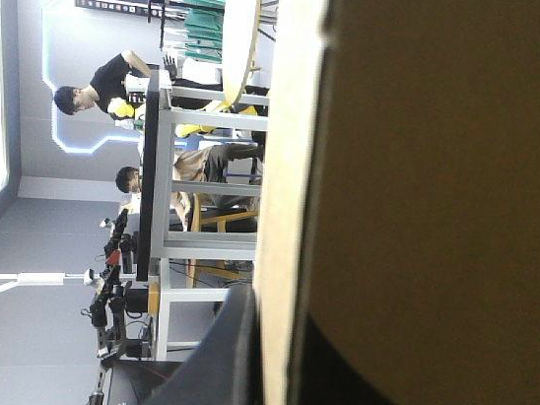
<question>How far does the spot at pixel (41, 136) lie from the point of view of this shot? A rough figure will do.</question>
<answer>5.4 meters</answer>
<question>Measure the straight-line distance from the spot at pixel (67, 264) to the spot at pixel (41, 136). A rough figure will do.</question>
<answer>1.7 meters</answer>
<question>Work out how far the spot at pixel (130, 383) is from the camera's viewpoint. A rough figure will do.</question>
<answer>1.9 meters</answer>
<question>How far does the spot at pixel (194, 186) sit from the spot at pixel (130, 383)? A rough figure will do.</question>
<answer>1.4 meters</answer>
<question>From the camera's viewpoint, is the spot at pixel (77, 153) closer in than the spot at pixel (104, 314)? Answer yes or no.</question>
<answer>no</answer>
<question>Tell me how far into the scene the spot at pixel (67, 264) sits, measured from the camera. A rough figure will do.</question>
<answer>4.4 meters</answer>
